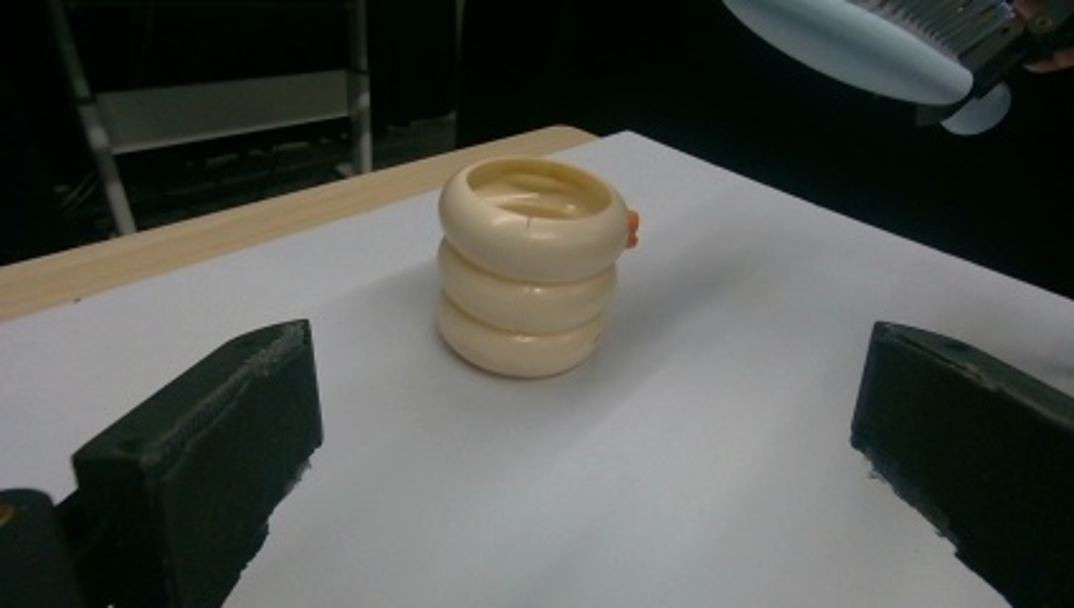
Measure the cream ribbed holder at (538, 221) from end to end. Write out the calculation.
Actual size ≈ 12.7 cm
Opposite edges: (538, 158), (538, 376)
Size in the image = 376 - 158 = 218 px
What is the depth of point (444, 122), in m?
2.538
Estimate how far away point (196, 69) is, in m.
1.533
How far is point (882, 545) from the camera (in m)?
0.261
